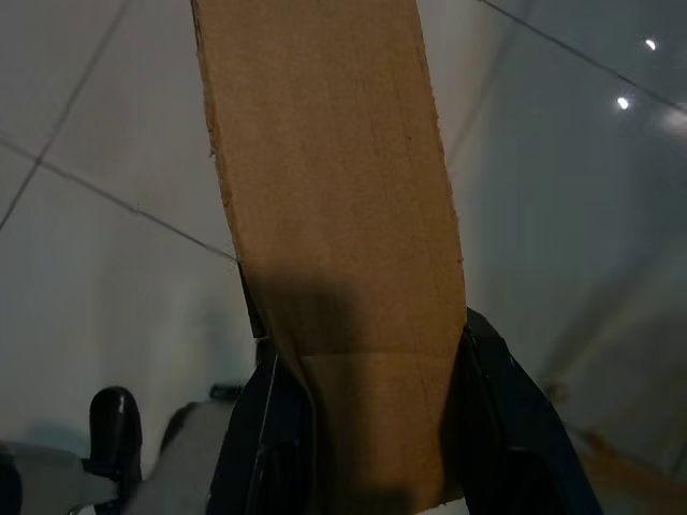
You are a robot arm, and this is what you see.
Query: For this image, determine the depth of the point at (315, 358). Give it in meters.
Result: around 0.07 meters
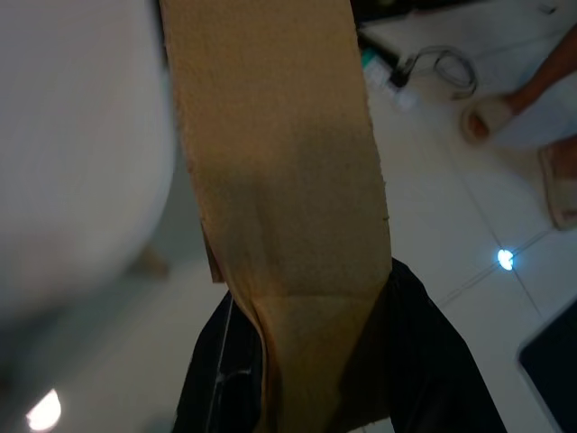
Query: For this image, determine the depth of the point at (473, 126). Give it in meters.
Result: around 0.97 meters
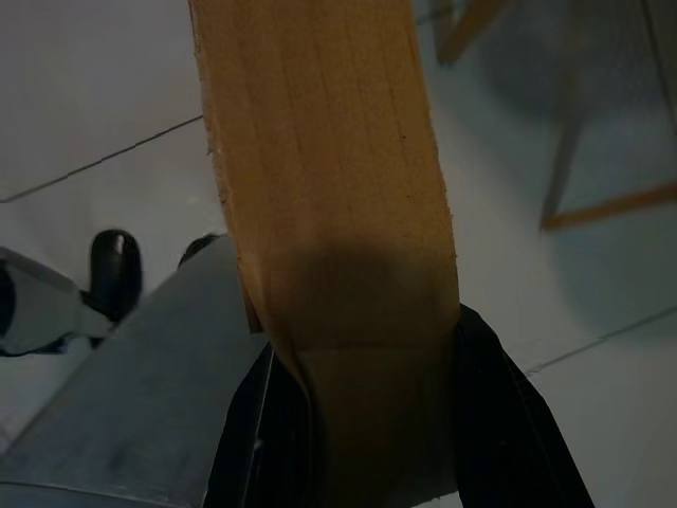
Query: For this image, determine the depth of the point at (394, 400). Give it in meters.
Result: around 0.08 meters
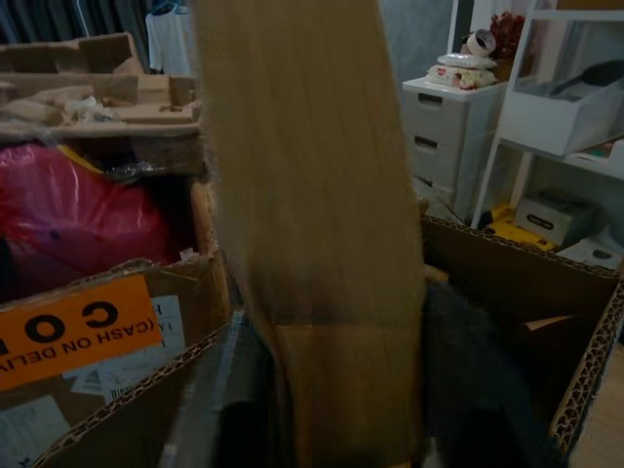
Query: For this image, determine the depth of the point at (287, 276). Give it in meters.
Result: around 0.07 meters
